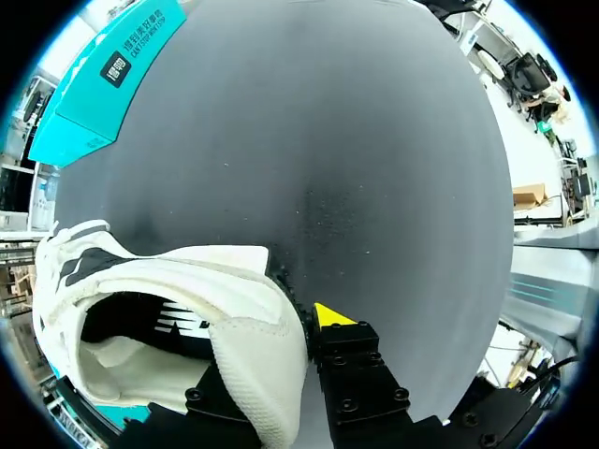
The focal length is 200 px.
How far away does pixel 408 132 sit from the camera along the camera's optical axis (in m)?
0.182

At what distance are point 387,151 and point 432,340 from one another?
239 mm

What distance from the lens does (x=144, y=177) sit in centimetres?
18.4

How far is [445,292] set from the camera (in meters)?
0.181

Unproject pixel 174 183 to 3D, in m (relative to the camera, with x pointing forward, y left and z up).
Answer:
(0.184, 0.136, 0.050)

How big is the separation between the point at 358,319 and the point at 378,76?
293 millimetres

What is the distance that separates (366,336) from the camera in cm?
7.4

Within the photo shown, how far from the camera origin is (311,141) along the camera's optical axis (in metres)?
0.183

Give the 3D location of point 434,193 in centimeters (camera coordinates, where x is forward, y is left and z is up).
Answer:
(18.1, -15.3, 4.1)

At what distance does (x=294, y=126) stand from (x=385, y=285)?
0.187 m

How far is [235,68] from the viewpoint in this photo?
185mm

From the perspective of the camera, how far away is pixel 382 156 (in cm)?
18.2

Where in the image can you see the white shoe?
[169,299]

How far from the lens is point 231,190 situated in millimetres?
183

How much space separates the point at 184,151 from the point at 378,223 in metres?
0.222
